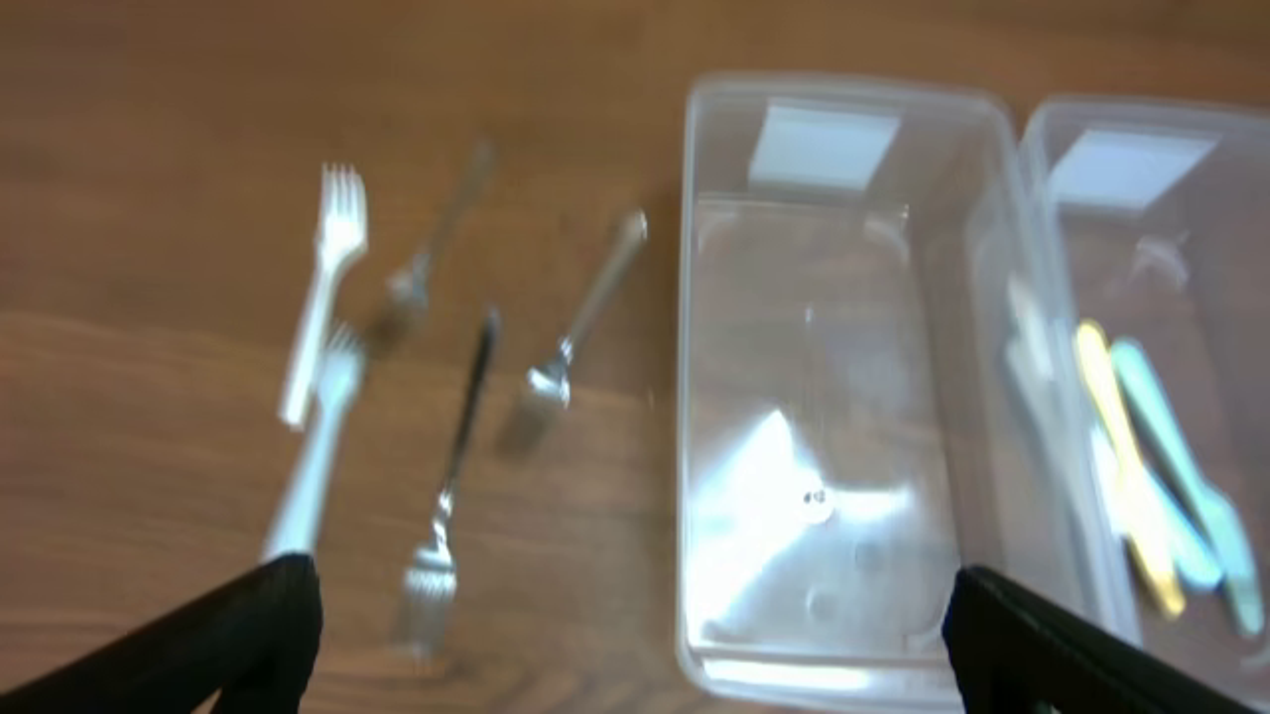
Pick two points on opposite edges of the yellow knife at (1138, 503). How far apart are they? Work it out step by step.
True span ≈ 17.9 cm
Edge pixels: (1089, 322), (1170, 617)
Apparent span = √((1170 − 1089)² + (617 − 322)²) = 306 px
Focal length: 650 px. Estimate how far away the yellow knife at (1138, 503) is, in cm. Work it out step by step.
Distance from the camera = focal length × true span / apparent span = 650 × 17.9 / 306 = 38.0 cm
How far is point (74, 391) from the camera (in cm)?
38.2
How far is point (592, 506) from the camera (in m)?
0.369
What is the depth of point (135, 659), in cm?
6.3
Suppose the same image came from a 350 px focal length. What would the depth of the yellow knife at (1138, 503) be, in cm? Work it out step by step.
Distance from the camera = focal length × true span / apparent span = 350 × 17.9 / 306 = 20.5 cm
